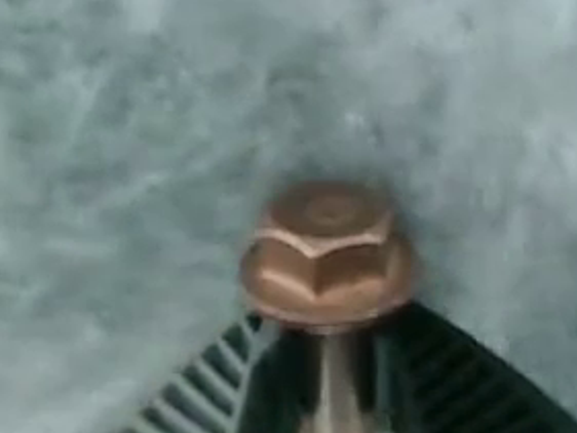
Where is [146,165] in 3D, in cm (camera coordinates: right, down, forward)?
(-1.5, -0.6, 10.4)

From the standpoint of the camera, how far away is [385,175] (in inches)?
4.03

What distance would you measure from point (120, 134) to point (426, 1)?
0.036 m

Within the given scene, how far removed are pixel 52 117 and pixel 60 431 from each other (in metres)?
0.043

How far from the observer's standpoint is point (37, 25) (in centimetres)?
9.8

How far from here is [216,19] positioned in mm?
96

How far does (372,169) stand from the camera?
0.335 feet

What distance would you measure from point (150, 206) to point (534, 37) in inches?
1.82

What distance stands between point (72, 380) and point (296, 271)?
1.32 inches

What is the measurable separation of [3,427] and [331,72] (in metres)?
0.063

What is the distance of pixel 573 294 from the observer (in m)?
0.107

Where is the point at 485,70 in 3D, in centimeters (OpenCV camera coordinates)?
(2.1, -1.5, 9.6)

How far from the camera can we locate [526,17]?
93 mm

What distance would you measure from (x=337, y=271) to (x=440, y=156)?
0.057 feet

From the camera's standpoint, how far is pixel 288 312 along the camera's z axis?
10.7 cm

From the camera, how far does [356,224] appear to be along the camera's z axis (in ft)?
0.338

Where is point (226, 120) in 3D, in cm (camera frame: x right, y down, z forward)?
(-0.7, -1.0, 10.1)

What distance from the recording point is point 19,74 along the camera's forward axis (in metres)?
0.101
